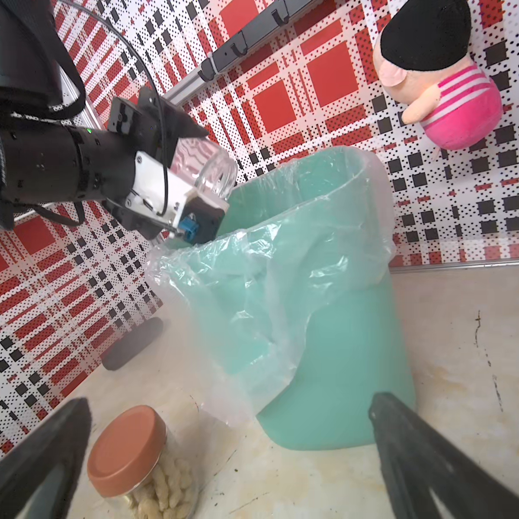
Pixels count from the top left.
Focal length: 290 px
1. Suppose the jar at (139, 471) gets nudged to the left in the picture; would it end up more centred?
no
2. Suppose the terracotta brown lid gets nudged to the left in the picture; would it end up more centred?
no
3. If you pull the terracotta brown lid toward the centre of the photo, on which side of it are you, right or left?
right
